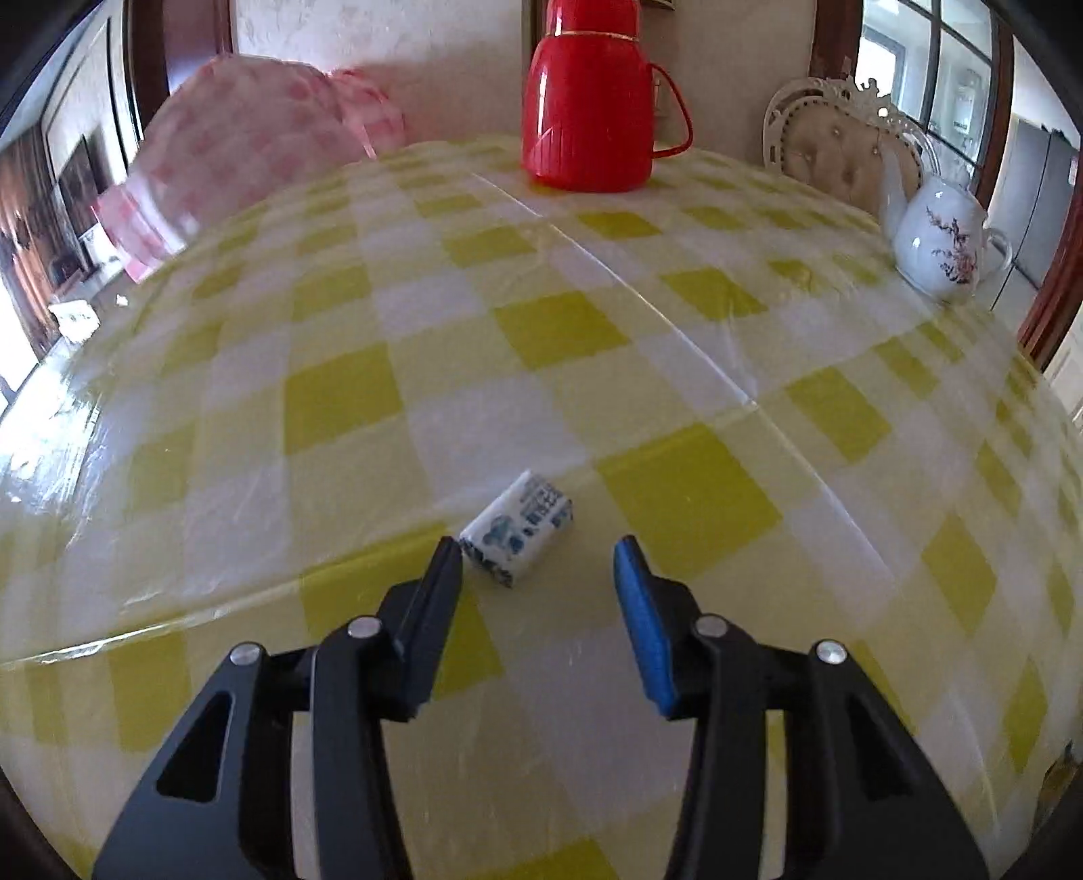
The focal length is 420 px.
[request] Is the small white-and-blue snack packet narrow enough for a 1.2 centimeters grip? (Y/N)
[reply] N
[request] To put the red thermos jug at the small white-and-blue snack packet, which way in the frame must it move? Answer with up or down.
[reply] down
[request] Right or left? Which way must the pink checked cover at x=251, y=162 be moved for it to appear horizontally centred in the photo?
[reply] right
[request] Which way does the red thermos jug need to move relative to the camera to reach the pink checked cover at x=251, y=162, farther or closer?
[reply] farther
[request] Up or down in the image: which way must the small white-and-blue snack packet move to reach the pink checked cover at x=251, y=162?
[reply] up
